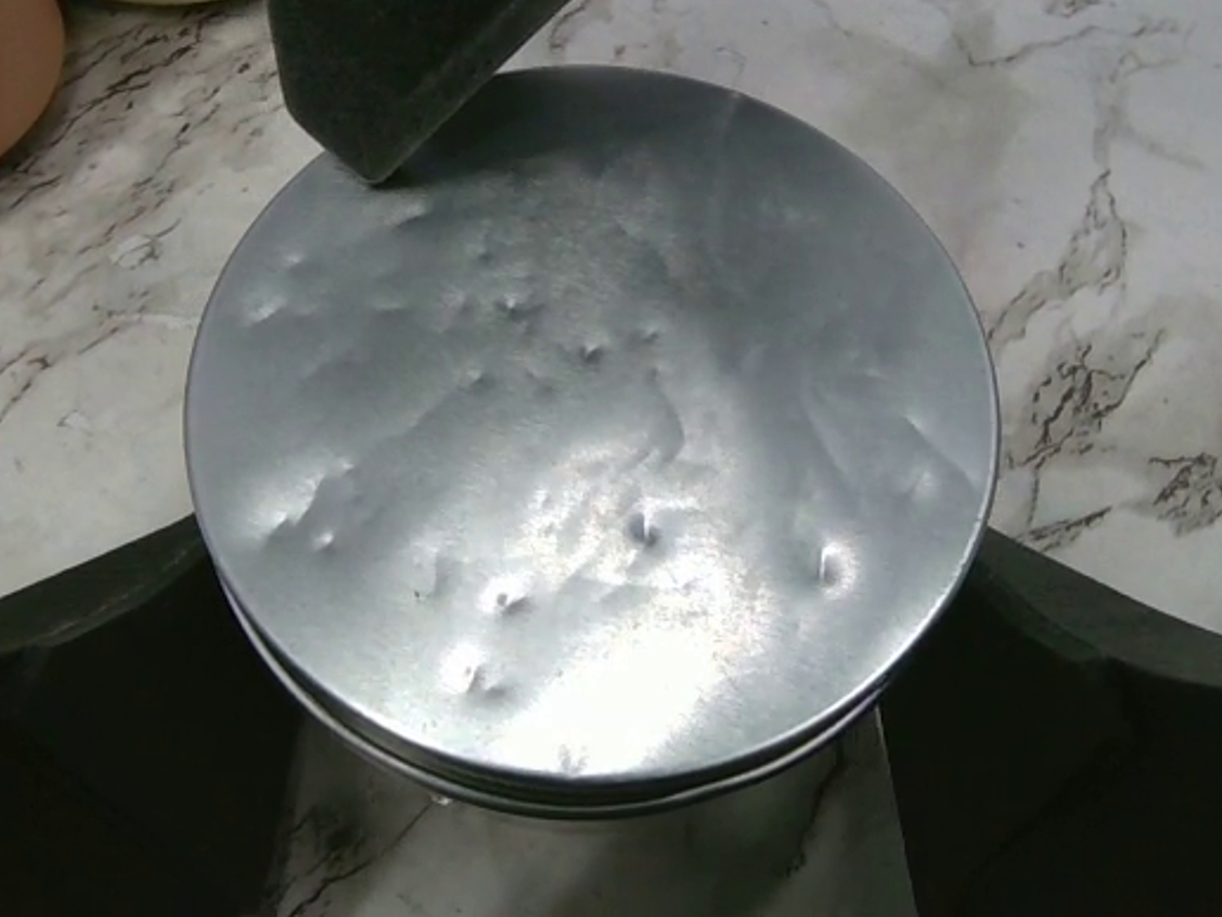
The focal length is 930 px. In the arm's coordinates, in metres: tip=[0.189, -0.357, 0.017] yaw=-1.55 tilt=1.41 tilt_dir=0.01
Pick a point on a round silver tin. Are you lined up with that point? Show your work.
Round silver tin: at (593, 420)
Spot straight below the gripper: (593, 477)
Offset right in the picture ≈ -0.003 m
Offset up in the picture ≈ -0.020 m, after correcting for the viewing angle (in raw pixels, the point is above the landing spot)
Picture right, in the arm's axes = (cos(yaw), sin(yaw)) = (cos(-1.55), sin(-1.55)) = (0.021, -1.000)
Picture up, in the arm's axes = (-sin(yaw), cos(yaw)) = (1.000, 0.021)
Move = offset right * picture right + offset up * picture up = -0.003 * (0.021, -1.000) + (-0.020) * (1.000, 0.021) = (-0.020, 0.003) m
Target = tip + move = (0.189, -0.357) + (-0.020, 0.003) = (0.169, -0.354) m
Length of the move = sqrt((-0.020)^2 + 0.003^2) = 0.02022 m
Lined up (within 0.02 m)? 0.02022 >= 0.02, so no
